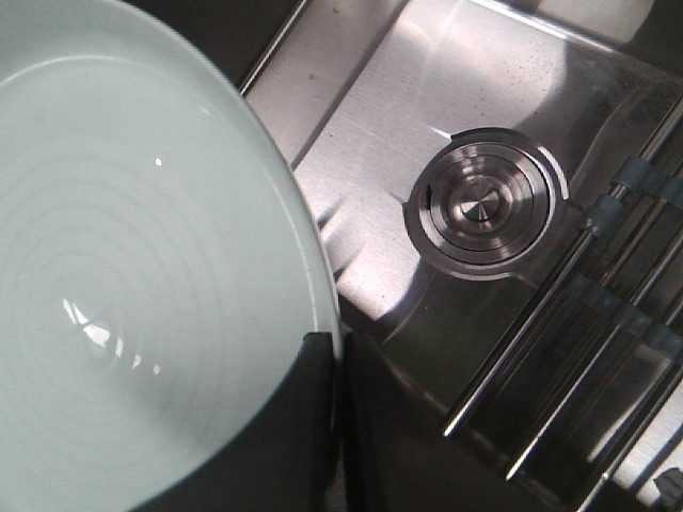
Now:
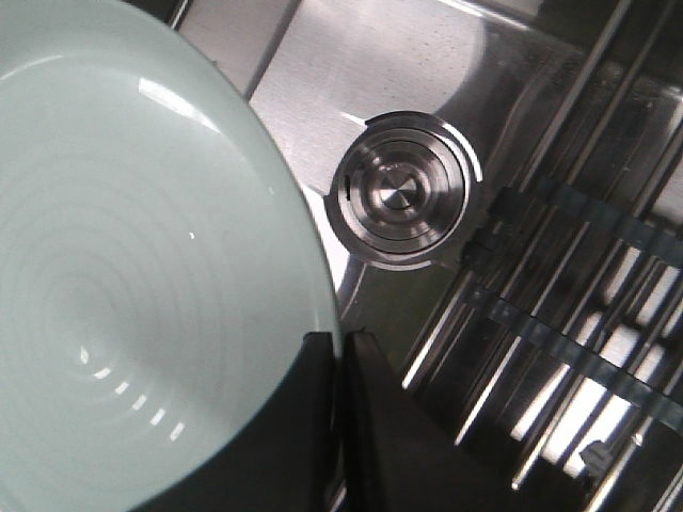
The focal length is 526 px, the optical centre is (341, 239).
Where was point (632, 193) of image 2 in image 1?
out of view
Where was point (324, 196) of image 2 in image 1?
[404, 204]
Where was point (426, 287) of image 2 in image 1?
[501, 299]
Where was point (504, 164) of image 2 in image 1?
[592, 184]
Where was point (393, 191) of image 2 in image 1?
[474, 203]
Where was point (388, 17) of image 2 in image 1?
[484, 41]
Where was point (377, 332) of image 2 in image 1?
[446, 340]
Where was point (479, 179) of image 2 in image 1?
[566, 197]
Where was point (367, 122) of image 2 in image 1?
[453, 136]
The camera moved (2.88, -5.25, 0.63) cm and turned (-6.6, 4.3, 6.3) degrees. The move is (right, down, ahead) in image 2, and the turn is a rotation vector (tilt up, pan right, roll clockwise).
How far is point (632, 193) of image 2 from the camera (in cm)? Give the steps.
Match in image 1: out of view, so can't triangulate
Depth ≈ 37.4 cm
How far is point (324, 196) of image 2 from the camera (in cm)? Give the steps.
Match in image 1: (404, 204)
Lens distortion: small
Without the rotation = (404, 204) rotated by (6.6, -4.3, -6.3) degrees = (357, 138)
Disparity in y = 138 - 196 = -58 px
Pixels from centre = 138 - 239 = -101 px
Depth = (focal length * move down - pixels from centre * move ahead) / disparity = (526 * (-5.25) - (-101) * 0.63) / (-58) = (-2761.5 - (-63.63)) / (-58) = -2697.87 / (-58) = 46.5 cm
